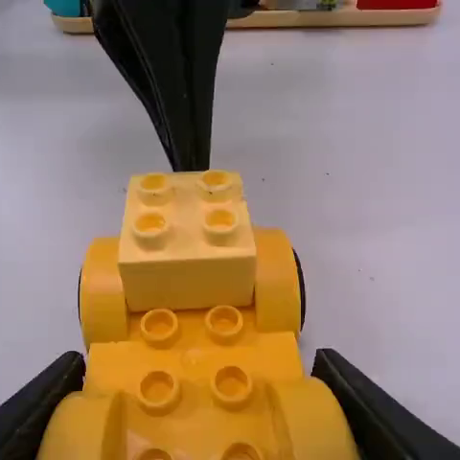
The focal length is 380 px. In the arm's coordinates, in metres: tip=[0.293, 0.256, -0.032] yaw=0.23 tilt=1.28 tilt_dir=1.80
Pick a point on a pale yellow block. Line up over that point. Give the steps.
Pale yellow block: at (187, 284)
Spot straight below the gripper: (205, 372)
Gap right in the image ≈ -0.004 m
Gap up in the image ≈ 0.012 m
Image right, in the arm's axes = (cos(yaw), sin(yaw)) = (cos(0.23), sin(0.23)) = (0.974, 0.228)
Image up, in the arm's axes = (-sin(yaw), cos(yaw)) = (-0.228, 0.974)
Move = gap right * image right + gap up * image up = -0.004 * (0.974, 0.228) + 0.012 * (-0.228, 0.974) = (-0.007, 0.011) m
New position = tip + move = (0.293, 0.256) + (-0.007, 0.011) = (0.286, 0.267) m
Length of the move = sqrt((-0.007)^2 + 0.011^2) = 0.013 m
Already lined up (within 0.02 m)? 0.013 < 0.02, so yes
